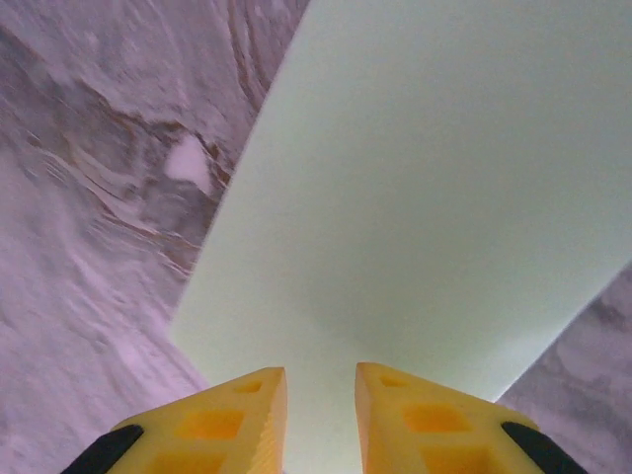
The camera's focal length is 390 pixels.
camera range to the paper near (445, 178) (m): 0.10
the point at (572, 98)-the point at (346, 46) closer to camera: point at (572, 98)
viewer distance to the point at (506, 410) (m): 0.07
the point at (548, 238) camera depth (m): 0.09
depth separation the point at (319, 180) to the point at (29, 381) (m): 0.10
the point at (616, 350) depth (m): 0.09
